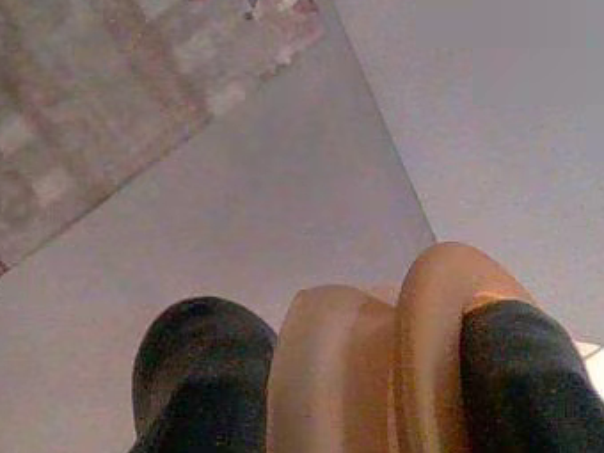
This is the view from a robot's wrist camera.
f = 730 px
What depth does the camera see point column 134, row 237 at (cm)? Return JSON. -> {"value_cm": 63.8}
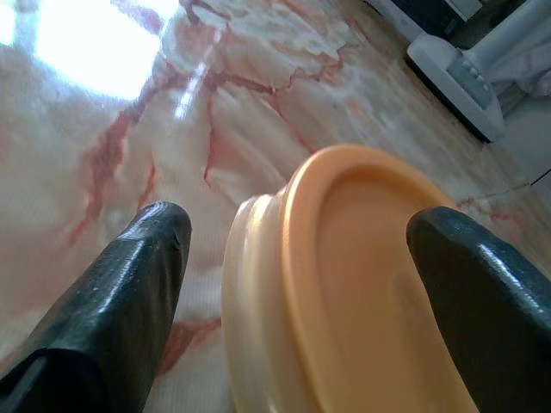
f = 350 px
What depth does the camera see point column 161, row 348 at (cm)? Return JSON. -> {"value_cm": 8.1}
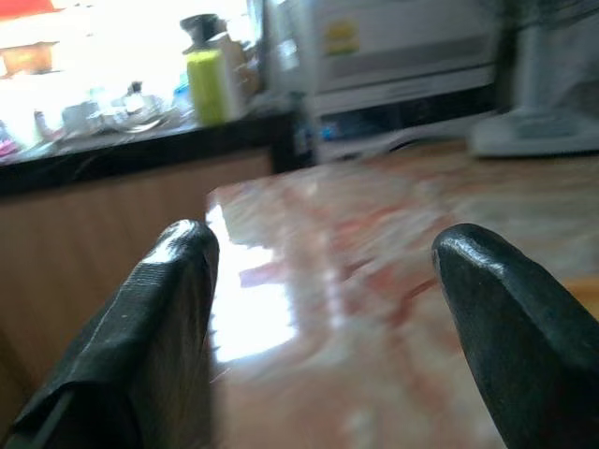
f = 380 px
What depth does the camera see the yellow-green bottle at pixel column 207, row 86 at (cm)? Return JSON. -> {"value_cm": 116.9}
